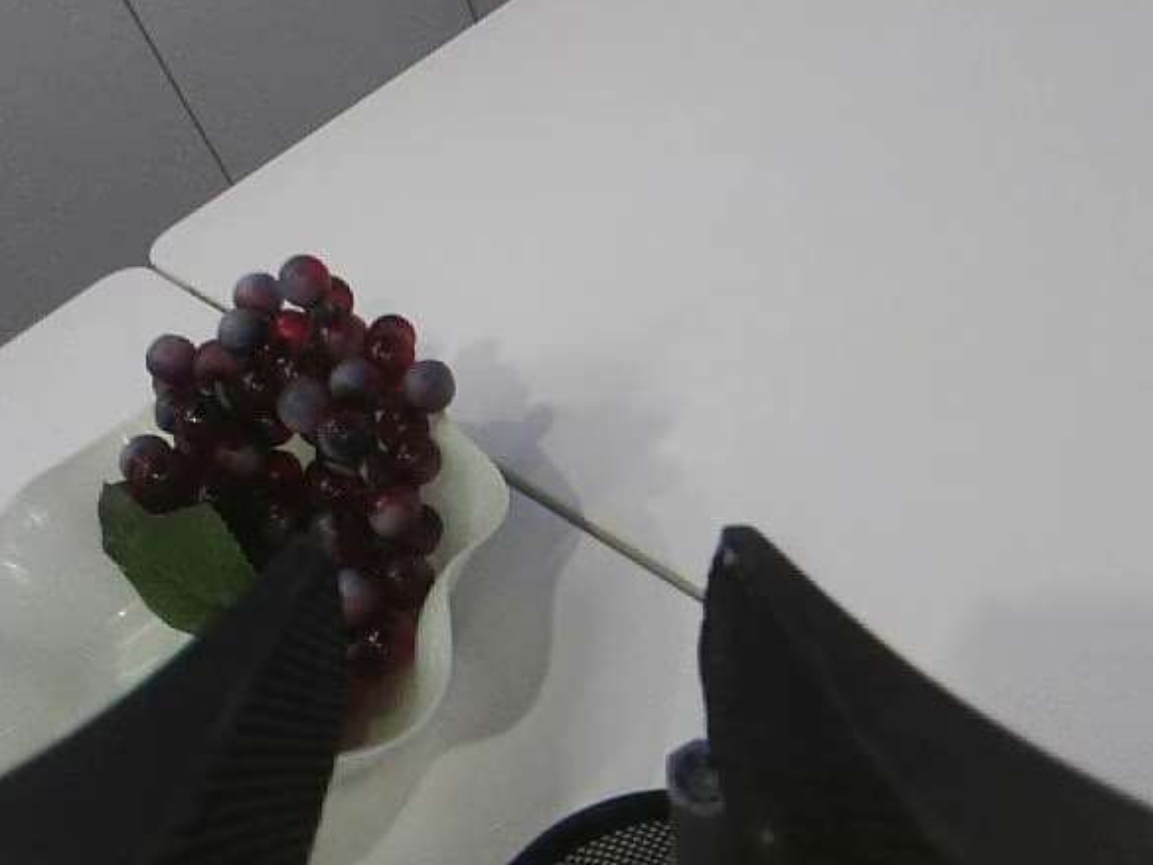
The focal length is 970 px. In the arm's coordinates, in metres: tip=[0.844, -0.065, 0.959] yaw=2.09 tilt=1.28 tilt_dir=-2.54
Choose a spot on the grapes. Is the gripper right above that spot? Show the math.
Grapes: pixel (307, 413)
Where the gripper would land: (623, 817)
Offset right in the image ~ -0.100 m
Offset up in the image ~ 0.162 m
Image right, in the arm's axes = (cos(yaw), sin(yaw)) = (cos(2.09), sin(2.09)) = (-0.496, 0.868)
Image up, in the arm's axes = (-sin(yaw), cos(yaw)) = (-0.868, -0.496)
Move = offset right * image right + offset up * image up = -0.100 * (-0.496, 0.868) + 0.162 * (-0.868, -0.496) = (-0.091, -0.167) m
Goal = tip + move = (0.844, -0.065) + (-0.091, -0.167) = (0.753, -0.232) m
Length of the move = sqrt((-0.091)**2 + (-0.167)**2) = 0.190 m
Lined up (within 0.02 m)? 0.190 >= 0.02, so no
